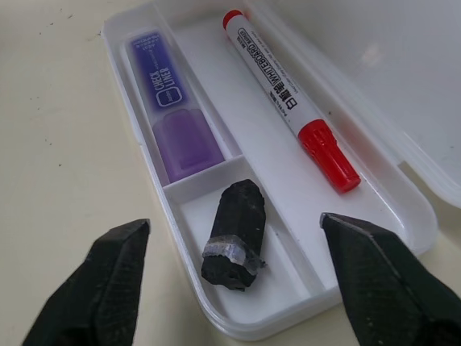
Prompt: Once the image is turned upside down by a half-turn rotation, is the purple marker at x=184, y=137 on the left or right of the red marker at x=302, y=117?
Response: right

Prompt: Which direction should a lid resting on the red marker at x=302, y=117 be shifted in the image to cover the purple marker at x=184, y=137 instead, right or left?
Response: left

